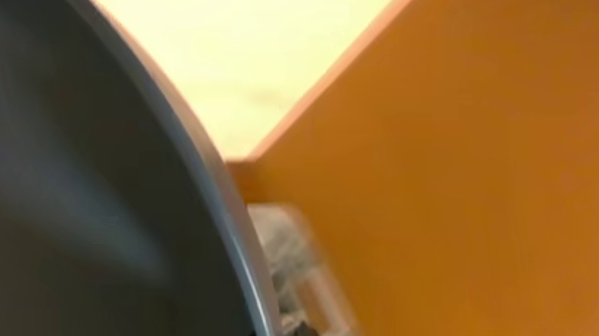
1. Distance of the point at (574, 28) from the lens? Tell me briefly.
Around 40.9 cm.
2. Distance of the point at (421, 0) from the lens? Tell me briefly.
Around 50.1 cm.
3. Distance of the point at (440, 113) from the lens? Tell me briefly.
Around 48.6 cm.
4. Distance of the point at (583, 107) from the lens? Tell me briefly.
Around 40.5 cm.
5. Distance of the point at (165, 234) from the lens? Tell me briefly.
Around 12.2 cm.
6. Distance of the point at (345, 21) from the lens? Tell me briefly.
Around 50.0 cm.
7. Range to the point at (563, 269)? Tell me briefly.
I'd estimate 41.7 cm.
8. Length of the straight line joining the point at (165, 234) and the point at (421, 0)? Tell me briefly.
About 45.2 cm apart.
